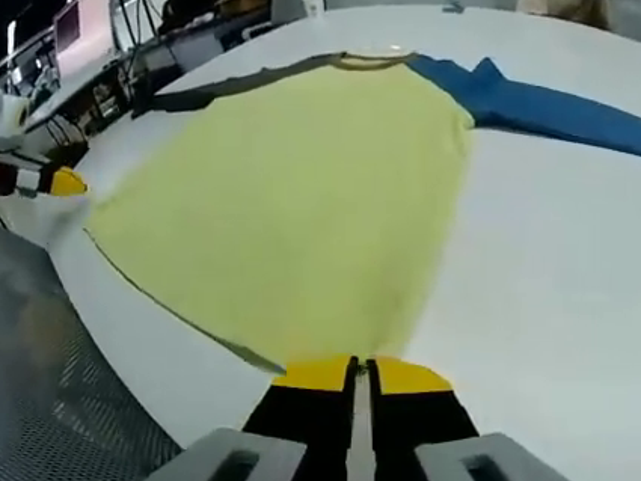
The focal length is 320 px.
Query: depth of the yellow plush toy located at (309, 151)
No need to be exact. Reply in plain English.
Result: The camera can't see the yellow plush toy from here.
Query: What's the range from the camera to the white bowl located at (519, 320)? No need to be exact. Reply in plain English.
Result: I can't answer that: there isn't a white bowl in the photo.
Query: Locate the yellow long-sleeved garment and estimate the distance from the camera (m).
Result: (290, 196), 0.21 metres
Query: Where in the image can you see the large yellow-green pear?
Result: I can't tell, because I don't see any large yellow-green pear.
